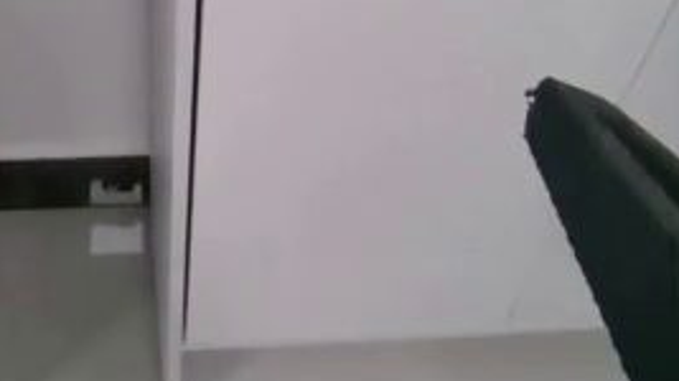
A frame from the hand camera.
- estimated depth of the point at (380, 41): 410 mm.
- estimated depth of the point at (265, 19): 385 mm.
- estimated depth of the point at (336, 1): 386 mm.
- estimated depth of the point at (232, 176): 456 mm.
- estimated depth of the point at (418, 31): 411 mm.
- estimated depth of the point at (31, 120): 720 mm.
